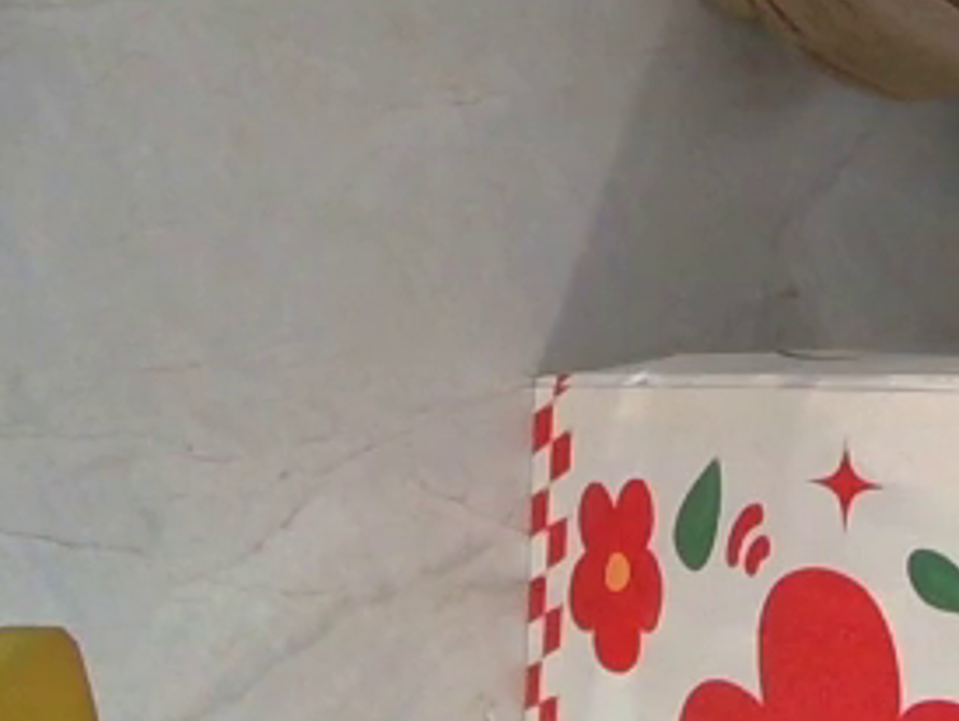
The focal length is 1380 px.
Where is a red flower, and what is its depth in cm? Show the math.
Location: (614, 582)
Edge pixels: (608, 666), (628, 485)
Apparent size = √((628 - 608)² + (666 - 485)²) = 182 px
Real size ≈ 4.4 cm
Distance = focal length × real size / apparent size = 1380 × 4.4 / 182 = 33.4 cm
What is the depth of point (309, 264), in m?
0.353
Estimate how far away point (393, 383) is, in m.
0.362
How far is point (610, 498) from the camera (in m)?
0.345
